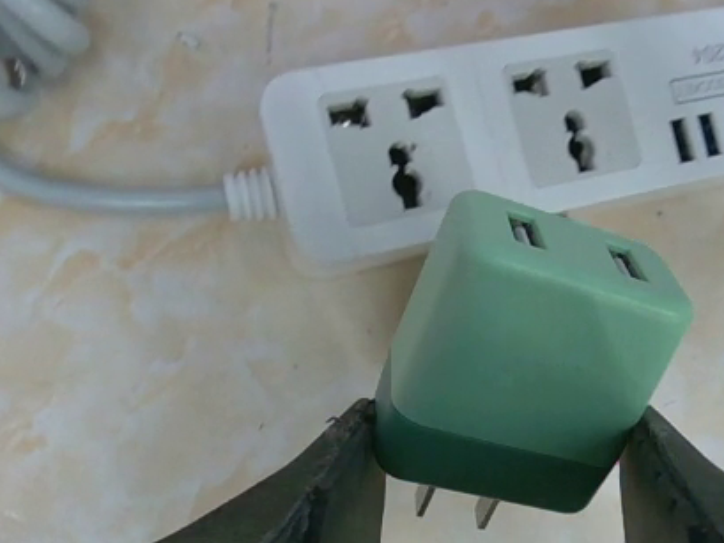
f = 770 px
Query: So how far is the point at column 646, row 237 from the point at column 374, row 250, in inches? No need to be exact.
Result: 4 inches
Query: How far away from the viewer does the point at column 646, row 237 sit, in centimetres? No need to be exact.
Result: 23 centimetres
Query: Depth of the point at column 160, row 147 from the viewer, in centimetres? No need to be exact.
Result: 22 centimetres
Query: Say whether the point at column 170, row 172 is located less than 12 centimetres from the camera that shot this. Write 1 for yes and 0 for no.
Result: 0
